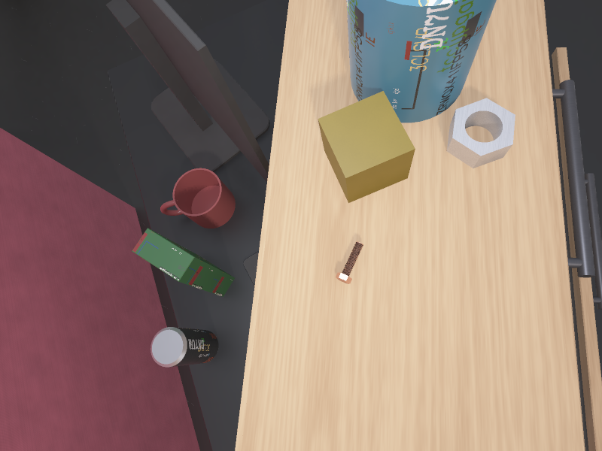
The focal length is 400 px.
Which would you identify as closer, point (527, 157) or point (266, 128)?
point (527, 157)

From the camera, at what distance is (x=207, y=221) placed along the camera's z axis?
69.6 centimetres

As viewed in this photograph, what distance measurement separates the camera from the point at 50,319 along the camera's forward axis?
2.727 ft

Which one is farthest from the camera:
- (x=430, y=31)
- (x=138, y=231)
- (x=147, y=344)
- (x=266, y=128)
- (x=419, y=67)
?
(x=138, y=231)

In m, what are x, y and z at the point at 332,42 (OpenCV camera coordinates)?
(0.026, -0.152, 0.336)

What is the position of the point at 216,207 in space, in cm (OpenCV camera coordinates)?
(-14.0, -3.1, 67.0)

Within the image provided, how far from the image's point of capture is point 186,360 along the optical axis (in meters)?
0.562

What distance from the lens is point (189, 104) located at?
2.325 ft

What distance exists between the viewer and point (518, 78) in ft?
0.989

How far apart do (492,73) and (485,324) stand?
0.613 ft

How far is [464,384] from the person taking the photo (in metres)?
0.250

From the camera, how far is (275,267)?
288mm

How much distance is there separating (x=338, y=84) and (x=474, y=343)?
215 mm

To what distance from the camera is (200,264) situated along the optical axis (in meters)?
0.560

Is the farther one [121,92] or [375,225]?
[121,92]

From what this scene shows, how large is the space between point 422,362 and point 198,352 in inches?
16.36

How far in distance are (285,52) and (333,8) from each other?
0.058m
